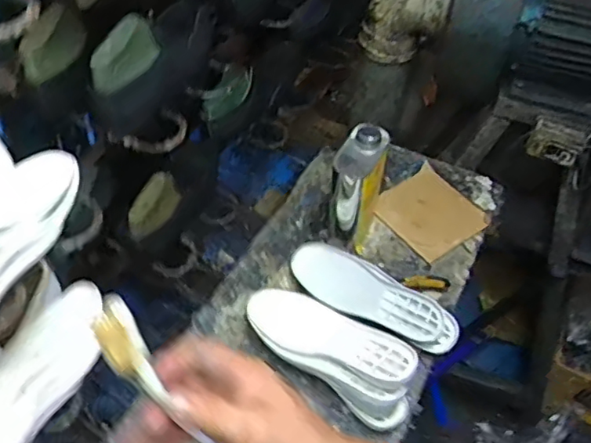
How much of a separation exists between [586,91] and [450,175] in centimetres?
25.9

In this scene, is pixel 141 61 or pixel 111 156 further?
pixel 111 156

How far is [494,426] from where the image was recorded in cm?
143.9

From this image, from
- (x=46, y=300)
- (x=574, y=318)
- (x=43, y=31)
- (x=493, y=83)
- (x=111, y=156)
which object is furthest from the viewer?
(x=574, y=318)

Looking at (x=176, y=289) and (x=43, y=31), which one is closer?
(x=43, y=31)

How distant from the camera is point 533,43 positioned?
0.93 metres

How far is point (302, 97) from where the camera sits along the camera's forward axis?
155.9 centimetres

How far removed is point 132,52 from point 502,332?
124.9 cm

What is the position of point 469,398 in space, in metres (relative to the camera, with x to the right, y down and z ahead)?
(0.416, 0.425, 1.417)

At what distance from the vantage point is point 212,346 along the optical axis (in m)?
0.43

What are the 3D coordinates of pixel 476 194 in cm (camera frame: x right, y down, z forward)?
(32.4, -4.8, 105.8)

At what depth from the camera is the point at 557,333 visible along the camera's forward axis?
1.41 m

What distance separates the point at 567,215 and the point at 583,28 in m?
0.35

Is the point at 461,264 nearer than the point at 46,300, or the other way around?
the point at 46,300

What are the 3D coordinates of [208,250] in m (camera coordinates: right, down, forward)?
(-0.261, 0.088, 1.768)

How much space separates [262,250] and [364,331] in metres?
0.25

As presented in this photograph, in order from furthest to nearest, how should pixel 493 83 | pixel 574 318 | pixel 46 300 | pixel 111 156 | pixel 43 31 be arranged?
1. pixel 574 318
2. pixel 493 83
3. pixel 111 156
4. pixel 46 300
5. pixel 43 31

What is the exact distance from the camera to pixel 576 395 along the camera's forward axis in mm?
1398

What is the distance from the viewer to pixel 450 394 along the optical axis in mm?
1411

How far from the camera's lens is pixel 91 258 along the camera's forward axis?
4.108 feet

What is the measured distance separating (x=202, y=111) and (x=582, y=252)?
2.536 feet

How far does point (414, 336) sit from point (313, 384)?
0.519ft

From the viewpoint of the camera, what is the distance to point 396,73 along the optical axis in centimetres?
117.1
